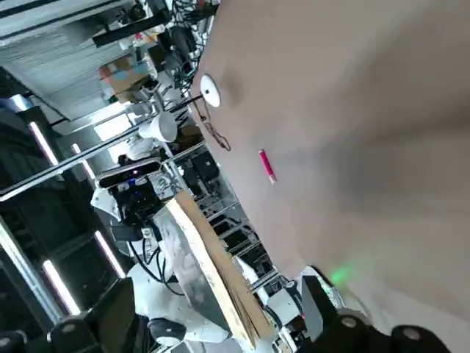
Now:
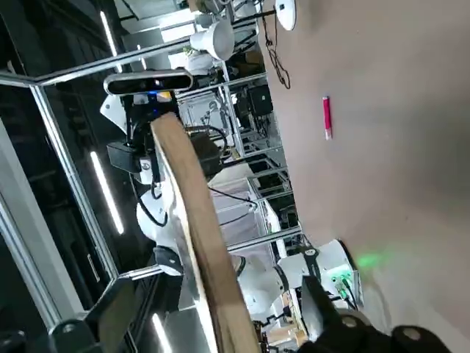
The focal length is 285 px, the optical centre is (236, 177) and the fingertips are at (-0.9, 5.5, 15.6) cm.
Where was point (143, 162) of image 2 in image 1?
[144, 230]
